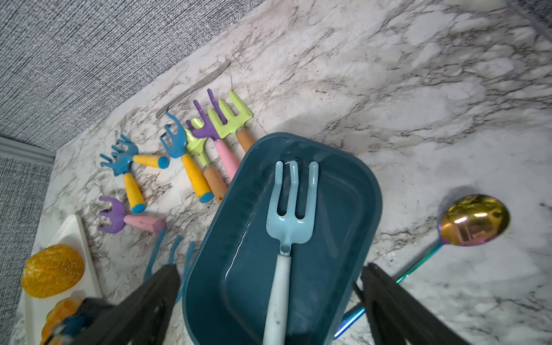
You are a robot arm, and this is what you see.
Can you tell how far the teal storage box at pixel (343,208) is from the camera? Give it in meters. Approximately 0.25 meters.
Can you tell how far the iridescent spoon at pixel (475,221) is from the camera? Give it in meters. Approximately 0.18 meters.
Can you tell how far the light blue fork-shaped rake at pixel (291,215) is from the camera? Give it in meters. Approximately 0.26 meters.
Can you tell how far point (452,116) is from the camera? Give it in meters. Approximately 0.23 meters.
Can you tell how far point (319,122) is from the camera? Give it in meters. Approximately 0.30 meters.
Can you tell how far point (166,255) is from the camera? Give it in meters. Approximately 0.35 meters.
